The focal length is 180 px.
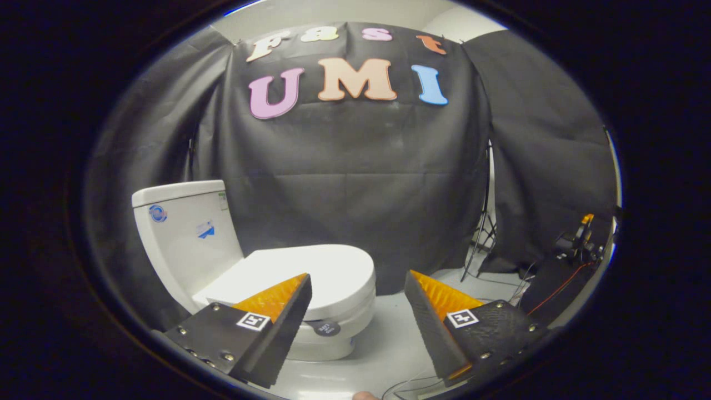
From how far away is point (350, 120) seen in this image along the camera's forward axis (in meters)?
0.71

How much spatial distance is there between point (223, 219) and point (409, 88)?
1019 mm

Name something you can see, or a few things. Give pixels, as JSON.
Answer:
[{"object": "pale floor", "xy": [388, 344]}, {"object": "dark box", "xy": [555, 289]}, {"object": "light-stand tripod", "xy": [484, 233]}, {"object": "bowl", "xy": [334, 328]}]

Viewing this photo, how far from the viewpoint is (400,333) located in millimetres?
500

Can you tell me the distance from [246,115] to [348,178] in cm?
66.0

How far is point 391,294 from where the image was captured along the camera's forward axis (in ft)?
2.68

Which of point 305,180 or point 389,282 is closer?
point 305,180

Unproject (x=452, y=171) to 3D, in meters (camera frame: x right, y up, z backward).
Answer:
(0.425, 0.186, -0.751)

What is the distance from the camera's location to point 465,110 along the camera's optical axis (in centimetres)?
70.9

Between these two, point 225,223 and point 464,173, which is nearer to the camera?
point 225,223

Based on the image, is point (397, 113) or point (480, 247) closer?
point (397, 113)

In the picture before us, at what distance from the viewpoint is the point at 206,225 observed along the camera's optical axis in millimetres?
390

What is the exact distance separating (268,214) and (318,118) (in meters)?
0.54

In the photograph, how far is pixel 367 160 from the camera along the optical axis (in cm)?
73.9

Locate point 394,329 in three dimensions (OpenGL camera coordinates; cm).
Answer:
(12.6, -52.3, -52.3)

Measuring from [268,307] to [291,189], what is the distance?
72.2cm

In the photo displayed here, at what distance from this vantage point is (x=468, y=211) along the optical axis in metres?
0.84

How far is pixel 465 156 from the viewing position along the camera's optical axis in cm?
75.9
